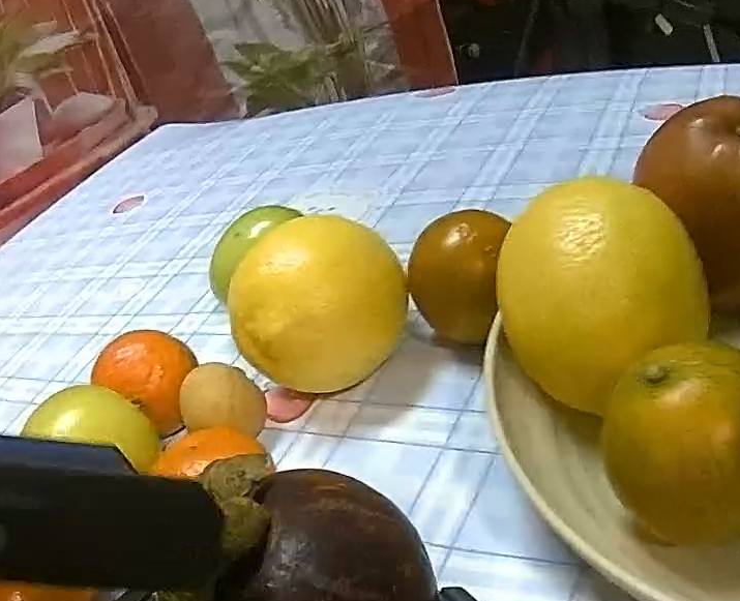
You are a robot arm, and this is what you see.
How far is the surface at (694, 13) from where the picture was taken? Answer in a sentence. In this image, the depth of the surface at (694, 13) is roughly 77.1 cm.
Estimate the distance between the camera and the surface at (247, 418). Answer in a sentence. Along the camera's viewing axis, the surface at (247, 418) is 23.5 cm out.
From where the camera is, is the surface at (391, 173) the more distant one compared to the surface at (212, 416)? Yes
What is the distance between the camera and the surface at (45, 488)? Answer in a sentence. From the viewpoint of this photo, the surface at (45, 488) is 9.6 cm away.
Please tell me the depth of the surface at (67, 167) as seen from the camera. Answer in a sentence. From the viewpoint of this photo, the surface at (67, 167) is 94.8 cm away.
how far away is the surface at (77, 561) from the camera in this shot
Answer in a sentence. The range from the camera to the surface at (77, 561) is 9.7 cm.
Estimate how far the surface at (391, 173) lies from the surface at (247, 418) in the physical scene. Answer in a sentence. The direct distance between the surface at (247, 418) and the surface at (391, 173) works out to 20.4 cm.
